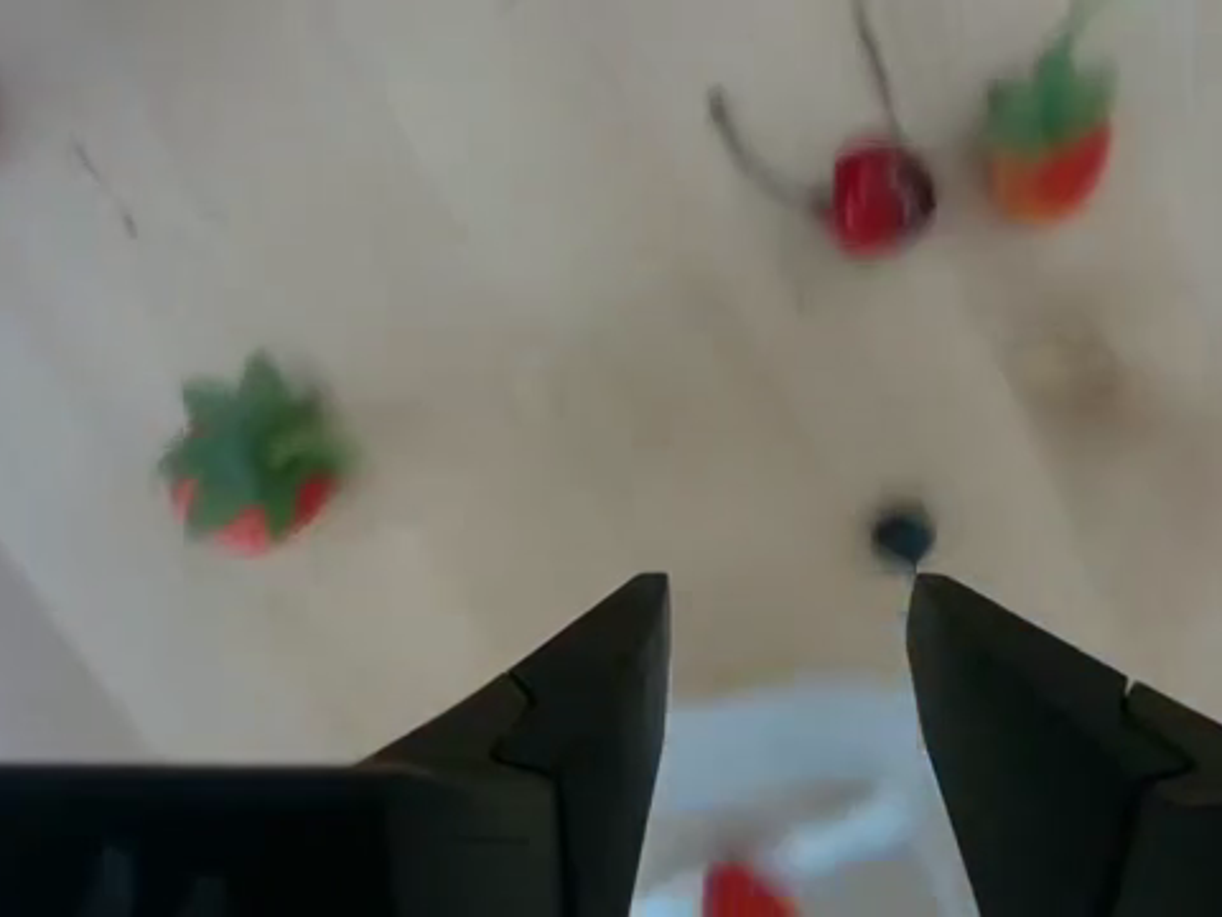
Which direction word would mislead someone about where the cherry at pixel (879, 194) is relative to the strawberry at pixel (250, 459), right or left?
left
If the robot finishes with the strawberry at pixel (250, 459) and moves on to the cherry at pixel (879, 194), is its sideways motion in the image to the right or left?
right
